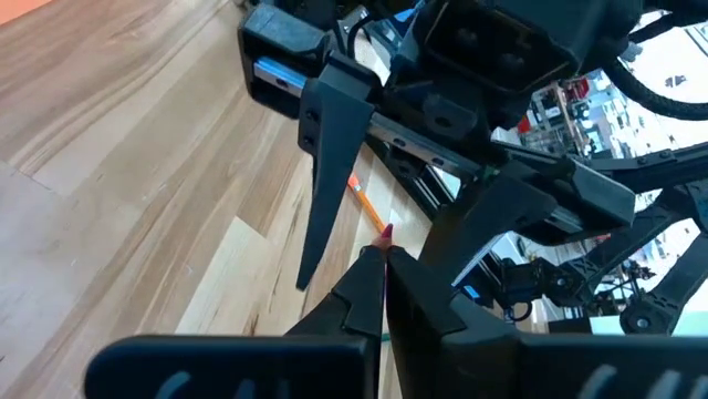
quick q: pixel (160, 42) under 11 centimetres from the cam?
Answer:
No.
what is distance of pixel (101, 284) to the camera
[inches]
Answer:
Maybe 7.6 inches.
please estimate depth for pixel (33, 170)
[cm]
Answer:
It's 18.3 centimetres away.
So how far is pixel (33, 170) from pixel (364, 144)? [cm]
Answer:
It comes to 33.0 centimetres.
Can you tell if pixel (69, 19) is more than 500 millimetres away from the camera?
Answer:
No.
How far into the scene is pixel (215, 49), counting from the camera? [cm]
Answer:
The depth is 30.2 centimetres.
